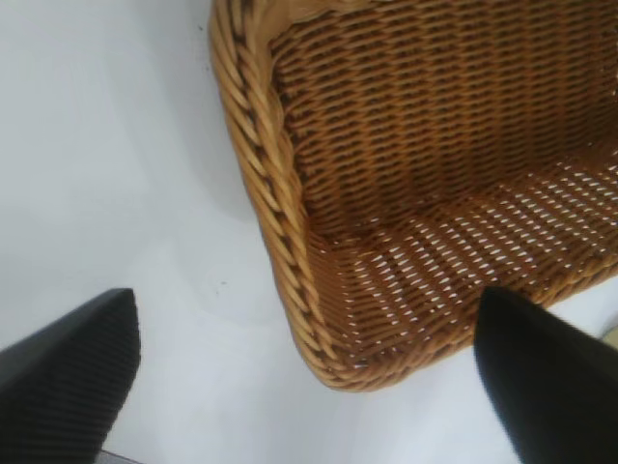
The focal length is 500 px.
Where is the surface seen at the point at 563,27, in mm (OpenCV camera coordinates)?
(138, -106, 280)

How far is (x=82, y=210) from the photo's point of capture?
9.74 inches

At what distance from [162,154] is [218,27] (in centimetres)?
11.4

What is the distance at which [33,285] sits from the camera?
0.822 feet

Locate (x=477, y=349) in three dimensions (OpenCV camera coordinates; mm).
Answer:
(41, 33, 125)

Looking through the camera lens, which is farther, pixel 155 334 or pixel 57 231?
pixel 155 334

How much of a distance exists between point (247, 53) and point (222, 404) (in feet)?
0.779

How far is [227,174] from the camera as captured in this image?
0.879 ft

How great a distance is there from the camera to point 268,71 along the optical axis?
232mm

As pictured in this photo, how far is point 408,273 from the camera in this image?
26.9 centimetres

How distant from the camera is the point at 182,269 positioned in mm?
276

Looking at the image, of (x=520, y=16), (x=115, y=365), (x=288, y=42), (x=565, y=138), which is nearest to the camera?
(x=115, y=365)

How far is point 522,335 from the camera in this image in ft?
0.336

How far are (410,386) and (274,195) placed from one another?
252mm

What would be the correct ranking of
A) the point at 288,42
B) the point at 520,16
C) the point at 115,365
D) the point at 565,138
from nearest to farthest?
1. the point at 115,365
2. the point at 288,42
3. the point at 520,16
4. the point at 565,138

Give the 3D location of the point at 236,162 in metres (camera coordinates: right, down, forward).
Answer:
(-0.042, -0.030, 0.268)

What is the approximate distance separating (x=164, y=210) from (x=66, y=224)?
4.7 centimetres

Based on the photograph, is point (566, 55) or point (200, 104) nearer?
point (200, 104)

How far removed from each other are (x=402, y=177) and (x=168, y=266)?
0.139 metres

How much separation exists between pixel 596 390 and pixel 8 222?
24.8cm

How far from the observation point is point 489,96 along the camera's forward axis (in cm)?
28.5

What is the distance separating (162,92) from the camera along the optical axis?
0.243 m
